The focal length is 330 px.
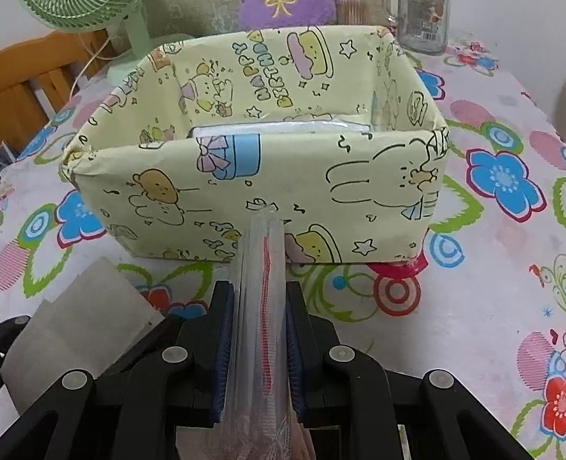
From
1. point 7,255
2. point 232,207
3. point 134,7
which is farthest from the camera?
point 134,7

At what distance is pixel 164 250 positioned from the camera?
0.657 ft

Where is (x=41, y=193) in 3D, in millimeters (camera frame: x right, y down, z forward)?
(-268, -37, 288)

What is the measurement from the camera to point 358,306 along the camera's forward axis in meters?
0.186

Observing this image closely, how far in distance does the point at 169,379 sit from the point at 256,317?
42 mm

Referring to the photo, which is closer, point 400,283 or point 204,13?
point 400,283

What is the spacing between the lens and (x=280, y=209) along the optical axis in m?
0.158

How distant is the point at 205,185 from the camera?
146mm

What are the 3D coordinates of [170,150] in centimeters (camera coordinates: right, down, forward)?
(-4.8, -3.4, 13.2)

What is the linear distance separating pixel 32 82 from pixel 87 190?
77.1cm

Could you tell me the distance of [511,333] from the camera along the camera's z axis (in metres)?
0.157

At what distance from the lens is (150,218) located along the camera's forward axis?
17.1cm

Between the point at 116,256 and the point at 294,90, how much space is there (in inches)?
7.77

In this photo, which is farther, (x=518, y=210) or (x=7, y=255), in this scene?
(x=7, y=255)

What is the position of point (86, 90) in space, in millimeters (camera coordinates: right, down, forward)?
(-343, -244, 457)

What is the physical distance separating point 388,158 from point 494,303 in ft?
0.416

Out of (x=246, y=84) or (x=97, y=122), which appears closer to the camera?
(x=97, y=122)

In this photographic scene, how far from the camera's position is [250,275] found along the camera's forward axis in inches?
4.59

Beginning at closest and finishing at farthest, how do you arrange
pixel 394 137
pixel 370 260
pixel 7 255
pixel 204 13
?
pixel 394 137 → pixel 370 260 → pixel 7 255 → pixel 204 13

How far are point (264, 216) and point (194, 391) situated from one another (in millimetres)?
89

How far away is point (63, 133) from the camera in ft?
1.208

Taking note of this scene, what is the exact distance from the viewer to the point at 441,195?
22.8 centimetres
